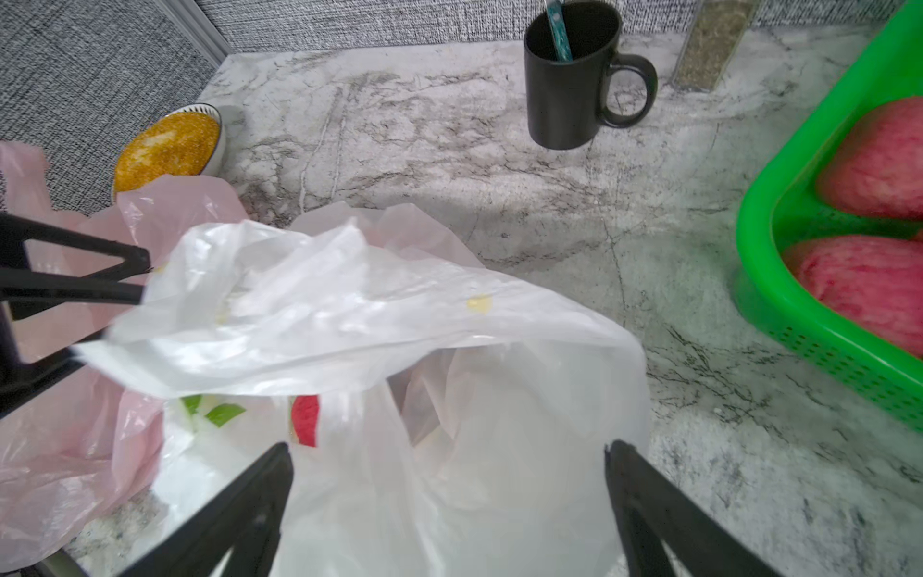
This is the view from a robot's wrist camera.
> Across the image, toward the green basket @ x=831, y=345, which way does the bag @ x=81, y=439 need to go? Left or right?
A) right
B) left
A)
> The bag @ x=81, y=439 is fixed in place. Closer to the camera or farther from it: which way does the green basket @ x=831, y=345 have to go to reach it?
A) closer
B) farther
B)
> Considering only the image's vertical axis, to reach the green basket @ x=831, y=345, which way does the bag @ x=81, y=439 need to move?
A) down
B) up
B)
